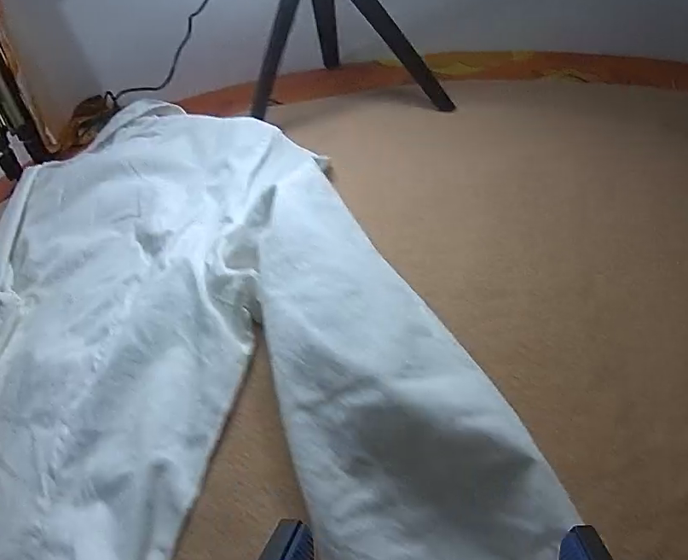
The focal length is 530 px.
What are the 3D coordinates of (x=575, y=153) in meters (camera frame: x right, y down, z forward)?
(0.163, -0.099, 0.352)

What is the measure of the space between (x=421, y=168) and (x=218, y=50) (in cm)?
31.6

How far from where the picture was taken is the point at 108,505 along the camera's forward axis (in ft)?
0.760

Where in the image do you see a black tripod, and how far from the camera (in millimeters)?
[322,2], 428 millimeters

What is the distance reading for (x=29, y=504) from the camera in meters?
0.249

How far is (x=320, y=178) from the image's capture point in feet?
1.031

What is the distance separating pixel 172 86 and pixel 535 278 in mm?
490

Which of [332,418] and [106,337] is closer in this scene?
[332,418]

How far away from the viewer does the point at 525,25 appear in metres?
0.471

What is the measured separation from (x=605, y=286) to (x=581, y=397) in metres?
0.074

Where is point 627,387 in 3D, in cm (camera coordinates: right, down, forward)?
(13.4, 4.8, 22.0)

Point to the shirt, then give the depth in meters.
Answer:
[84,356], 0.314 meters

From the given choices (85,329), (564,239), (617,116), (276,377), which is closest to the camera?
(276,377)

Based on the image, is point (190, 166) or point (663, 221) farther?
point (190, 166)

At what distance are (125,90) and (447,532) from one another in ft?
1.994

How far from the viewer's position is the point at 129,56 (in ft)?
1.791

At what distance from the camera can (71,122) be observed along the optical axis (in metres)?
0.592

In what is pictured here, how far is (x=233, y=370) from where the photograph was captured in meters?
0.269

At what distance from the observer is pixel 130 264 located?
1.212 ft
